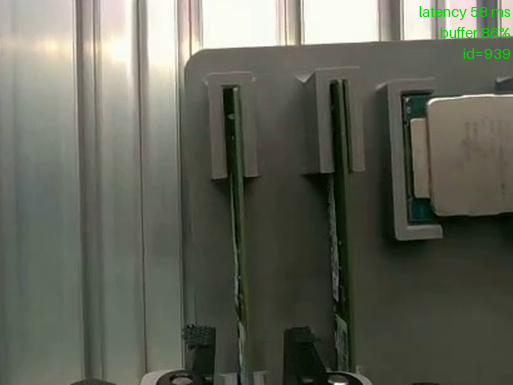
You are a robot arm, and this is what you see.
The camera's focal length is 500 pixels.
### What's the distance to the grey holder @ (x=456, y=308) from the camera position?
Roughly 19.4 cm

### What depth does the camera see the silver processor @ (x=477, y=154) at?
Roughly 17.9 cm

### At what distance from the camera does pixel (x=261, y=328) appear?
Roughly 18.7 cm

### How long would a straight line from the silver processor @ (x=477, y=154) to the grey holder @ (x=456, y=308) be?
Roughly 6.0 cm

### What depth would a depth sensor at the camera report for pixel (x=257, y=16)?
Roughly 19.4 cm

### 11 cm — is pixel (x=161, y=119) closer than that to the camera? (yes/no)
No

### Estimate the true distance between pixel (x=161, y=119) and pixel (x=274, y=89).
Roughly 4.6 cm

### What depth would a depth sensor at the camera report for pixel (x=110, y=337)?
Roughly 19.3 cm

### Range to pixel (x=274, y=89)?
Roughly 18.8 cm

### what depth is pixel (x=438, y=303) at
Roughly 19.4 cm

